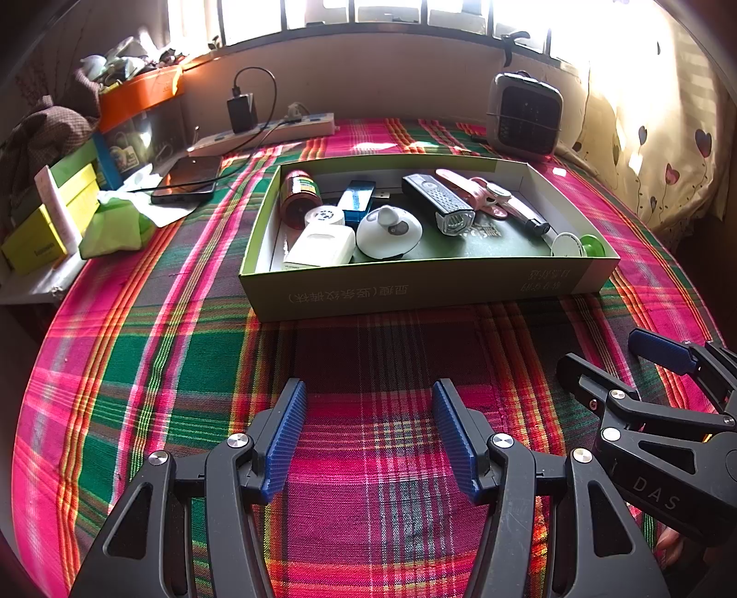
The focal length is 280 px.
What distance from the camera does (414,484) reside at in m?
0.098

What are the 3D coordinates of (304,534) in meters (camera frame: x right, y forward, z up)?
(-0.025, 0.084, -0.087)

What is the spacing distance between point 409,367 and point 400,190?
0.170 m

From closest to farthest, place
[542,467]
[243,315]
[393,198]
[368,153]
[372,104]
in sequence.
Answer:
[542,467]
[243,315]
[393,198]
[368,153]
[372,104]

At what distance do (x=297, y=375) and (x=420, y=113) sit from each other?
0.568m

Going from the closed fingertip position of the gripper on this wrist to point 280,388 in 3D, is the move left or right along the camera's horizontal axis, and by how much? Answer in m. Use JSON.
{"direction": "left", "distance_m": 0.041}

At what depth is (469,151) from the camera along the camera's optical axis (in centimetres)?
34.0

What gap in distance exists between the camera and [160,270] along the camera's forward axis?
18.6cm

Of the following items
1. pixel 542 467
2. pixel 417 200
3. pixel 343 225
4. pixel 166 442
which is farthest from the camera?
pixel 417 200

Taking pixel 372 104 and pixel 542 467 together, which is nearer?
pixel 542 467

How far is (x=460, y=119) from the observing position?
467 millimetres

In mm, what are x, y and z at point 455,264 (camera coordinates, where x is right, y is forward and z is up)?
(42, 129, 23)

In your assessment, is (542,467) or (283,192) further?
(283,192)

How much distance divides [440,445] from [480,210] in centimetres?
19.3

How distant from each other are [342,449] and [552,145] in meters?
0.467

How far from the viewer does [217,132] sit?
478 millimetres

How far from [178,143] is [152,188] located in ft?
1.319

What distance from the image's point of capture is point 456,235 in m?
0.194

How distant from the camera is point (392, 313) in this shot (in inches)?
5.98

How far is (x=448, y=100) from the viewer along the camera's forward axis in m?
0.439

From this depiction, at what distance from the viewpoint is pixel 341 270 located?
12.5cm

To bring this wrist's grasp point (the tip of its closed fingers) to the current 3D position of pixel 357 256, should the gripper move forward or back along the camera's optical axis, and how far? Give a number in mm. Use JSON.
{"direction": "forward", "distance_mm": 49}

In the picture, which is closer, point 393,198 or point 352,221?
point 352,221

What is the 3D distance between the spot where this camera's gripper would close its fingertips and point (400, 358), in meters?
0.021

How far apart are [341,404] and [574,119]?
0.717 meters

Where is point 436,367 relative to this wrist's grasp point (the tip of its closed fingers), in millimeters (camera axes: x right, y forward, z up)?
(33, 1, 8)

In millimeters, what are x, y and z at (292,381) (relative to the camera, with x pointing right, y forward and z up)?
(-31, 112, -29)
